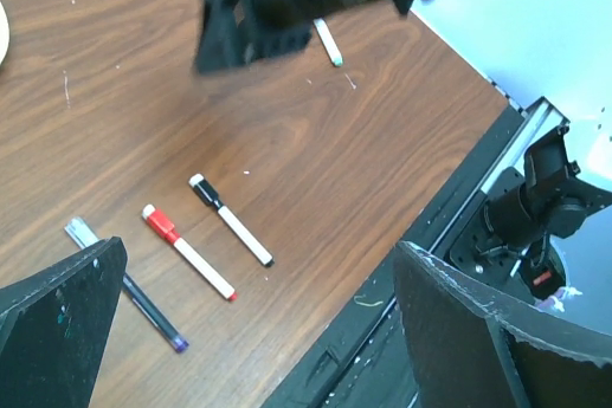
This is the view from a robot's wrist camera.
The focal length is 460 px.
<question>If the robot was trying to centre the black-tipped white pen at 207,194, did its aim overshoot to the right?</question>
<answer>Yes.</answer>
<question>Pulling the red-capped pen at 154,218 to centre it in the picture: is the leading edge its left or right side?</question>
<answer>Right.</answer>
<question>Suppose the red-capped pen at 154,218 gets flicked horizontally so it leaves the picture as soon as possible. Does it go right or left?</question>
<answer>Left.</answer>
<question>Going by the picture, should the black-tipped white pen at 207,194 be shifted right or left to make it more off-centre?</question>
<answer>Left.</answer>
